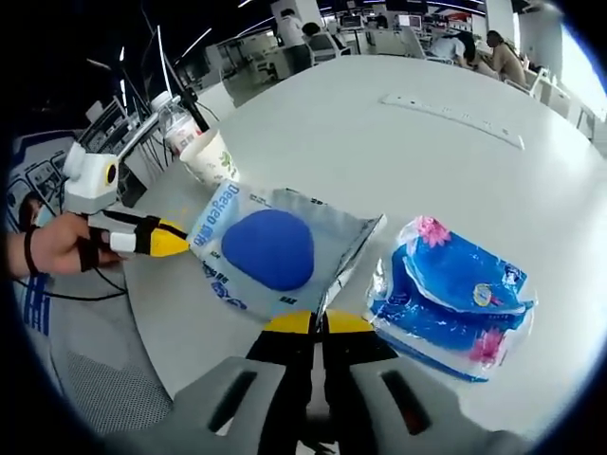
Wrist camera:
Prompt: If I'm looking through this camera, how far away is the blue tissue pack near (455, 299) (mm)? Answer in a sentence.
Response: From the viewpoint of this photo, the blue tissue pack near (455, 299) is 108 mm away.

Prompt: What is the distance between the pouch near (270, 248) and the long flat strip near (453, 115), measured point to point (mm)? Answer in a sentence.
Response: The vector from the pouch near (270, 248) to the long flat strip near (453, 115) has a length of 375 mm.

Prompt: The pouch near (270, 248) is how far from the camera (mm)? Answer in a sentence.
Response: The camera sees the pouch near (270, 248) at a depth of 184 mm.

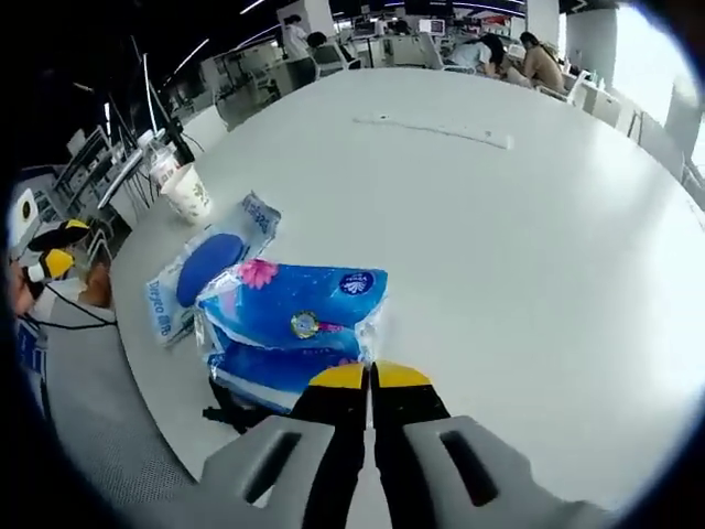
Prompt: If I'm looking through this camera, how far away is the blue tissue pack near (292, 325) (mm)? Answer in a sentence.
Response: From the viewpoint of this photo, the blue tissue pack near (292, 325) is 135 mm away.

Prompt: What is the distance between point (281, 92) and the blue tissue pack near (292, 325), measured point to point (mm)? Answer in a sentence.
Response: The vector from point (281, 92) to the blue tissue pack near (292, 325) has a length of 4569 mm.

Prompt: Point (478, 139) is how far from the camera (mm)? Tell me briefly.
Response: The camera sees point (478, 139) at a depth of 303 mm.

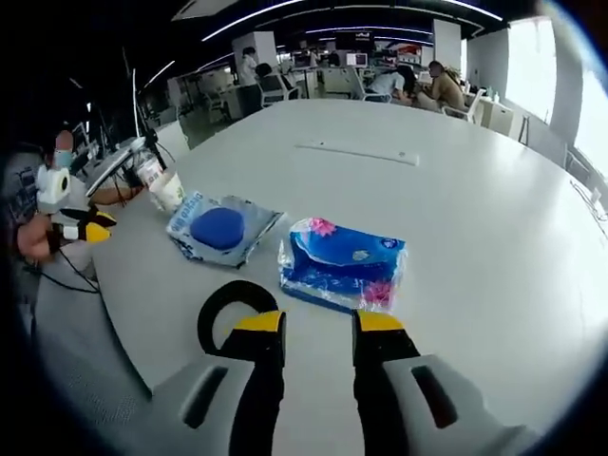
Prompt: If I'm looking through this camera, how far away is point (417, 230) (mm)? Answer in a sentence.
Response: From the viewpoint of this photo, point (417, 230) is 255 mm away.

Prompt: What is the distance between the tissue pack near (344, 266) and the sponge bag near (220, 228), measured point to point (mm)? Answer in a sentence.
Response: The vector from the tissue pack near (344, 266) to the sponge bag near (220, 228) has a length of 193 mm.

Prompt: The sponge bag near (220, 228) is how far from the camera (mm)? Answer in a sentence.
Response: The camera sees the sponge bag near (220, 228) at a depth of 284 mm.

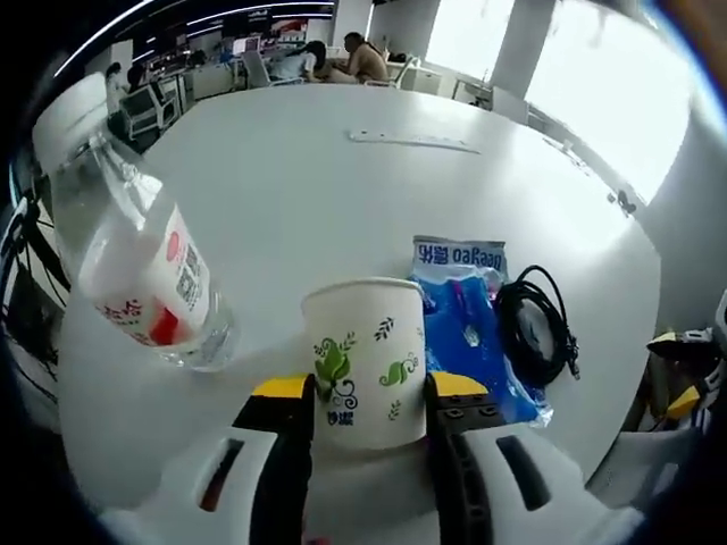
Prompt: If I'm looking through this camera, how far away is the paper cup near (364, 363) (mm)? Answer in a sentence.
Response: From the viewpoint of this photo, the paper cup near (364, 363) is 94 mm away.

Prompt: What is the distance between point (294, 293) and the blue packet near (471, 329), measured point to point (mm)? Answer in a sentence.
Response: The vector from point (294, 293) to the blue packet near (471, 329) has a length of 134 mm.

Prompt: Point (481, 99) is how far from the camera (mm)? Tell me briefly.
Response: The camera sees point (481, 99) at a depth of 2142 mm.

